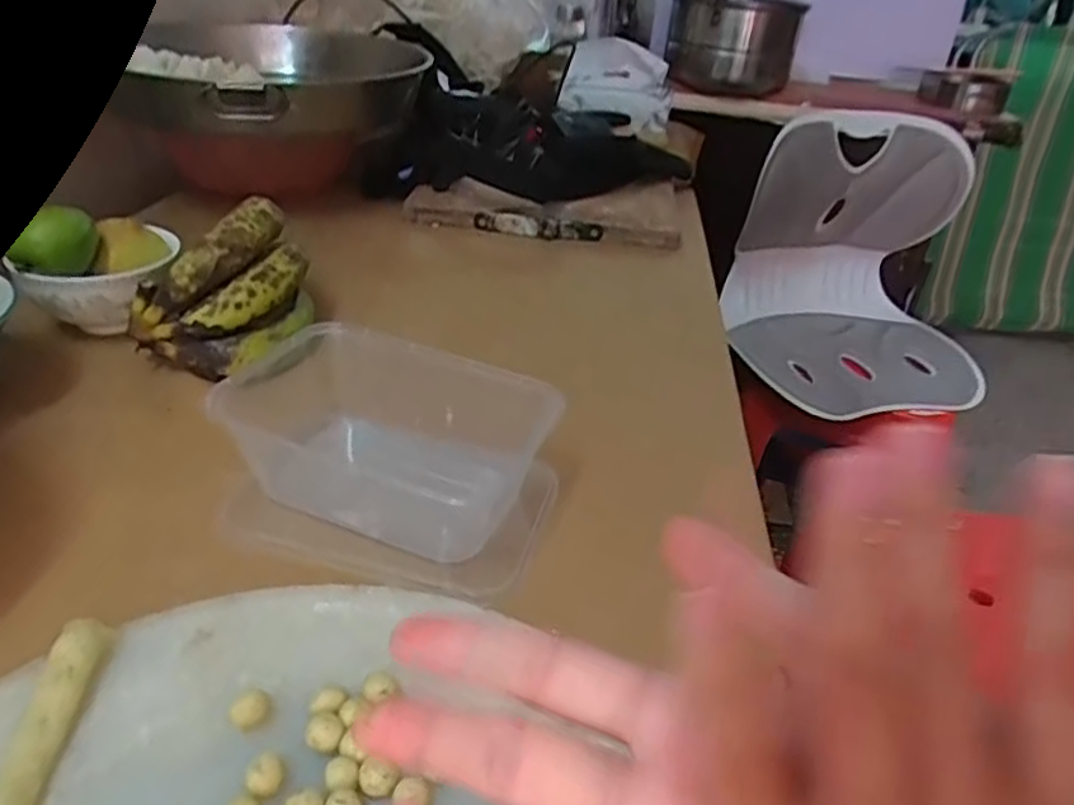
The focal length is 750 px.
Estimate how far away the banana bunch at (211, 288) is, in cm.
52.0
